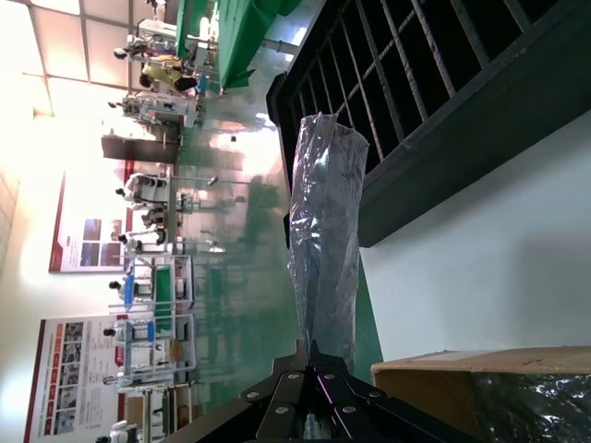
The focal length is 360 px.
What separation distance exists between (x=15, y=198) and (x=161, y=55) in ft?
12.72

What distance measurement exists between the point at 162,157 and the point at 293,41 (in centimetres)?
579.5

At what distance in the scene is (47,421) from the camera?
19.021ft

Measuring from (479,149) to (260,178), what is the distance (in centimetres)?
332.4

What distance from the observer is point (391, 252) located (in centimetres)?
60.9

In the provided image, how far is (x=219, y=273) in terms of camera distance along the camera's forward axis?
5003 millimetres

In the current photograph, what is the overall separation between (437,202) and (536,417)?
273mm

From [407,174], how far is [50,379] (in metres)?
7.46

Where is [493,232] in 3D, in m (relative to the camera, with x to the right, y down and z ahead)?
(0.246, 0.015, 0.441)

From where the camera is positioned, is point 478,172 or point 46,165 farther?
point 46,165

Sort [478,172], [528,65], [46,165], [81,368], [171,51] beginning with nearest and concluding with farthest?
[528,65] → [478,172] → [171,51] → [81,368] → [46,165]

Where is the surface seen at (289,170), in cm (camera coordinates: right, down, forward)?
(-0.6, -8.8, 64.8)

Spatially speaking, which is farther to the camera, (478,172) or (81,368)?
(81,368)

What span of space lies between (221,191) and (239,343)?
205.7cm

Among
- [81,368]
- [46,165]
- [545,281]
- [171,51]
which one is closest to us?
[545,281]

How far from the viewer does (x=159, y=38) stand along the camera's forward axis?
5.34m

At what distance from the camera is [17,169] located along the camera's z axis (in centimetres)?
653.3

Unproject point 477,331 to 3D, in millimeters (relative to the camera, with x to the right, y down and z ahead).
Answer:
(233, 141, 453)

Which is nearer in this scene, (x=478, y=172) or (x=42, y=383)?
(x=478, y=172)

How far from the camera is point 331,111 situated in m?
0.56

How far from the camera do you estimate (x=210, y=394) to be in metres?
5.08

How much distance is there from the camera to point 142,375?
19.327ft

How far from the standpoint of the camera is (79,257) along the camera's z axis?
658.8 centimetres
